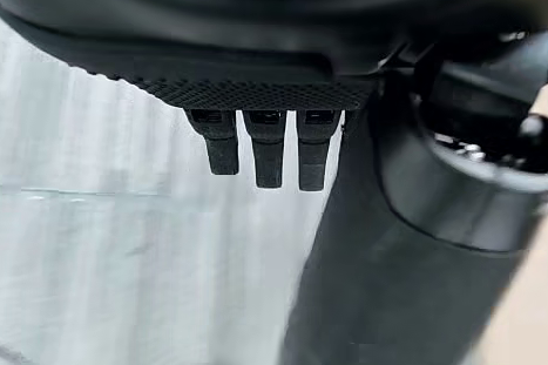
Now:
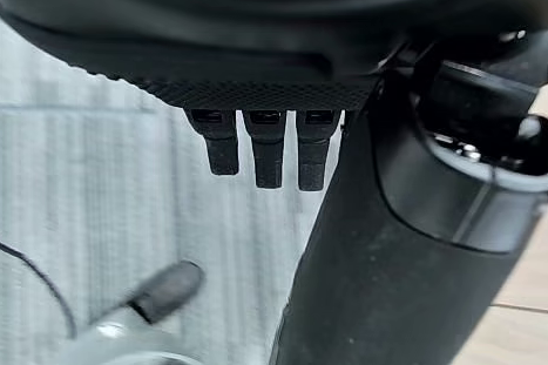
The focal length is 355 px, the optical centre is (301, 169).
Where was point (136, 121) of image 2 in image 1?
[187, 210]
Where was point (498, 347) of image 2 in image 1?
out of view
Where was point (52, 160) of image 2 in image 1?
[101, 249]
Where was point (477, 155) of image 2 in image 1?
on the gripper
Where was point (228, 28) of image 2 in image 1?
on the gripper
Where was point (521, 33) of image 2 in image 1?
on the gripper
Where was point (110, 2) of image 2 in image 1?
on the gripper
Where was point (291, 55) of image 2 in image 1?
on the gripper
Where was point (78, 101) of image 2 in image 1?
[133, 188]
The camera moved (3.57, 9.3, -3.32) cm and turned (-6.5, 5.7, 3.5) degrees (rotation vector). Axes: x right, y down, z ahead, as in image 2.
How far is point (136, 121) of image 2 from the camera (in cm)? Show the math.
Same point in image 1: (187, 210)
Lens distortion: small
Without the rotation = (187, 210) rotated by (6.5, -5.7, -3.5) degrees = (149, 178)
Parallax in y = 178 − 121 = 57 px
Pixels from centre = 178 − 169 = 9 px
Depth = (focal length × move down − pixels from centre × move ahead) / parallax = (355 × 9.3 − 9 × (-3.32)) / 57 = (3301.5 − (-29.88)) / 57 = 3331.38 / 57 = 58.4 cm
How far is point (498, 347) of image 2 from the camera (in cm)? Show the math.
Same point in image 1: out of view, so can't triangulate
Estimated depth ≈ 57.9 cm
